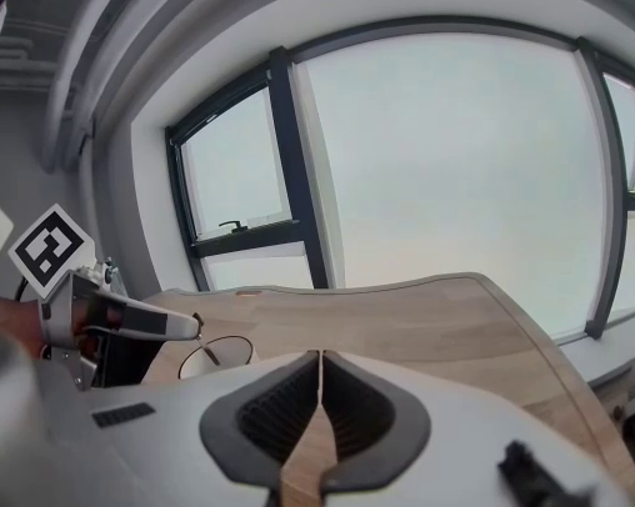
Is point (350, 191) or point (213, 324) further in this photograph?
point (350, 191)

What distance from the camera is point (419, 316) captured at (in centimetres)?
29.7

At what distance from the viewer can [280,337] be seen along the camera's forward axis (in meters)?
0.324

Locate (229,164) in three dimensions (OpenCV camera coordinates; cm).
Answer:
(-49.8, -50.7, 96.2)

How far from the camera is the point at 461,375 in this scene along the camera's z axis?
0.163m

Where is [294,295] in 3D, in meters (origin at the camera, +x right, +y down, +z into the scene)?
(-0.064, 0.115, 0.508)

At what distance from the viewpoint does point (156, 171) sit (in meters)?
0.946

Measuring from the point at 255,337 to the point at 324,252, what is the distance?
0.541 m

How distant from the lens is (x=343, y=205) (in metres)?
0.834

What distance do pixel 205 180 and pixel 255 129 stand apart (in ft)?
1.513

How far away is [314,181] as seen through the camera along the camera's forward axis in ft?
2.583

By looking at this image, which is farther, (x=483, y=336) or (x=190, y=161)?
(x=190, y=161)

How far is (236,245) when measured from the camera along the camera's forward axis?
3.430ft

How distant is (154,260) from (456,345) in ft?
4.482

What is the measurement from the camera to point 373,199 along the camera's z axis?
2.567ft

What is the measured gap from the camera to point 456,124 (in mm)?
579

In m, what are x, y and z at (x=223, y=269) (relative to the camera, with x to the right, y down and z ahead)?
(-0.621, 0.101, 1.168)

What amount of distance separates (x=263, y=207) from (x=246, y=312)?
2.165 ft

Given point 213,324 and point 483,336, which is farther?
point 213,324

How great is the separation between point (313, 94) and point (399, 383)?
1048mm

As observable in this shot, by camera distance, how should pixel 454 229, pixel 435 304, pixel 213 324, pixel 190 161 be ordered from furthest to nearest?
pixel 190 161
pixel 454 229
pixel 213 324
pixel 435 304

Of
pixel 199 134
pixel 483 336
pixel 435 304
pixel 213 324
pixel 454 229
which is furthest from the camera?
pixel 199 134

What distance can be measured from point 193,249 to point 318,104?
1144 mm
